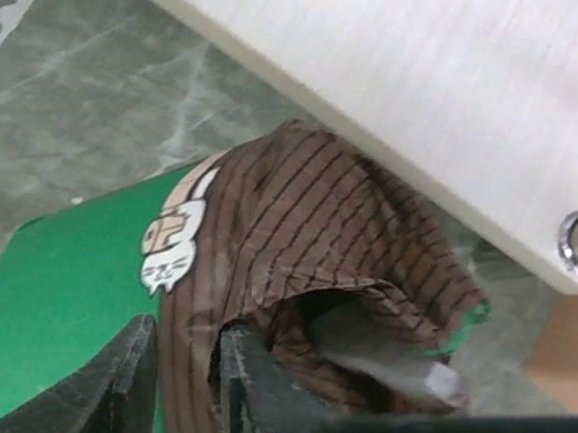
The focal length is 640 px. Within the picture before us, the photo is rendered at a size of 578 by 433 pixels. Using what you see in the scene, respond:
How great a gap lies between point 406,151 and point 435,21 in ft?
0.198

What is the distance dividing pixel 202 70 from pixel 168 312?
0.189 meters

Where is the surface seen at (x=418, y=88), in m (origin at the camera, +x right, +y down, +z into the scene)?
(0.053, -0.054, 0.280)

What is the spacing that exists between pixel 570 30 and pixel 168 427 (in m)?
0.264

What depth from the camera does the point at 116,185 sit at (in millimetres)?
289

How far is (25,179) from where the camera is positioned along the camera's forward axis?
275 millimetres

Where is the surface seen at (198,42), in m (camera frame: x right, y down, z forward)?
(-0.045, -0.085, 0.316)

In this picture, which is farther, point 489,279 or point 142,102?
point 489,279

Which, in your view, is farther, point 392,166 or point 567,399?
point 567,399

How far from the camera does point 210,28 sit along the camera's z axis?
0.256 metres

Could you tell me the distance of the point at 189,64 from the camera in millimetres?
312

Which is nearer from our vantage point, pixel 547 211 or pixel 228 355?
pixel 228 355

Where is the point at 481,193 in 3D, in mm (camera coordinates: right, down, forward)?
(81, -9, 284)

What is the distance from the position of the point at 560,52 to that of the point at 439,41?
6.3cm

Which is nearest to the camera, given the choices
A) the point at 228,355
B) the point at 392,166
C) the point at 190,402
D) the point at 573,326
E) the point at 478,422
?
the point at 478,422

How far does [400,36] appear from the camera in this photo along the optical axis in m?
0.280

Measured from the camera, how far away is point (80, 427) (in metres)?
0.076

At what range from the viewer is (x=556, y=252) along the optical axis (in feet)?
0.962

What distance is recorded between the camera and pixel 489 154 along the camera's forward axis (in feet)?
0.943

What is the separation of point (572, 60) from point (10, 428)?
302 mm

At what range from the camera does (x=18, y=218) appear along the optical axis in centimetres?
27.1

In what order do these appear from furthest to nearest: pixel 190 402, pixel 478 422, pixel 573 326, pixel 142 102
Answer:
1. pixel 573 326
2. pixel 142 102
3. pixel 190 402
4. pixel 478 422

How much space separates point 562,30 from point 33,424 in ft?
0.996
